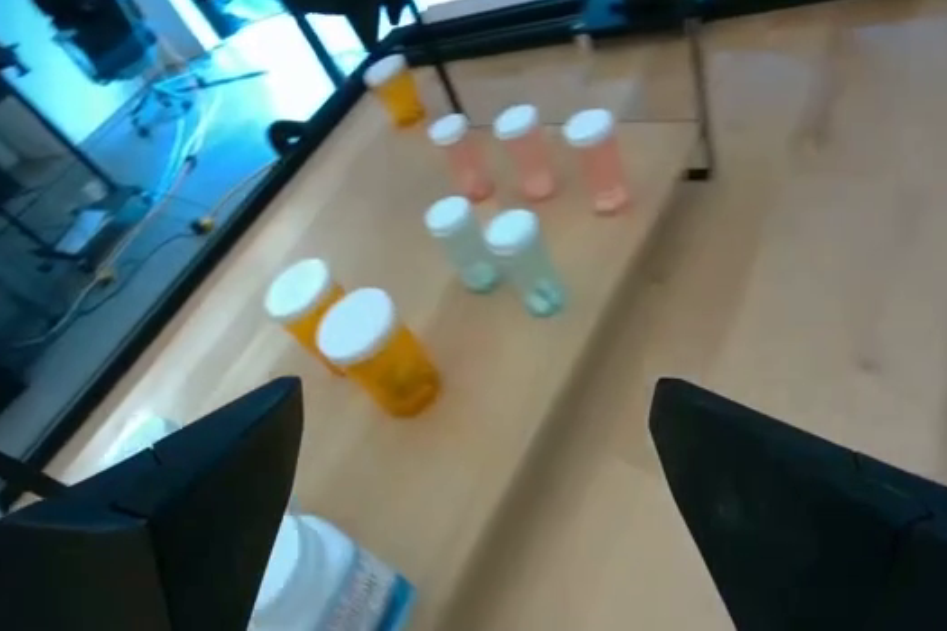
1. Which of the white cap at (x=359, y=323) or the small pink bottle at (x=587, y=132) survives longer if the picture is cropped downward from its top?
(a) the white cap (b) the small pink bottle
(a)
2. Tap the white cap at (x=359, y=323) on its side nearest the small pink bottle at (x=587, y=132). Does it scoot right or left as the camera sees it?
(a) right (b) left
(b)
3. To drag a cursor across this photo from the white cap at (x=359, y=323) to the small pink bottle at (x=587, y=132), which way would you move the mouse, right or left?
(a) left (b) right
(b)
